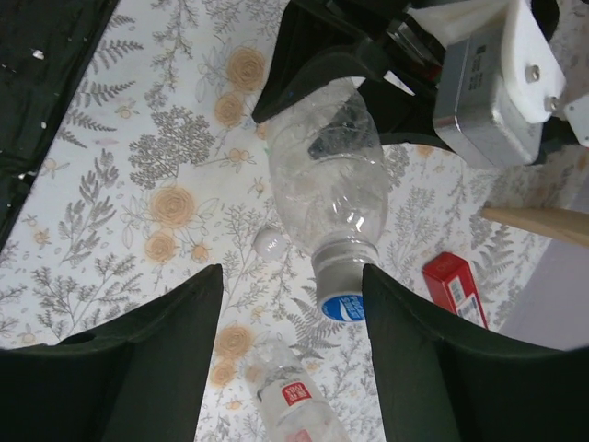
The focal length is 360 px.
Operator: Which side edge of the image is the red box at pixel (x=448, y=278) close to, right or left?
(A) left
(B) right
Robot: B
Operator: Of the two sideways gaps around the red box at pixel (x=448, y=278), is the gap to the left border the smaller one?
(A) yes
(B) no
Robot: B
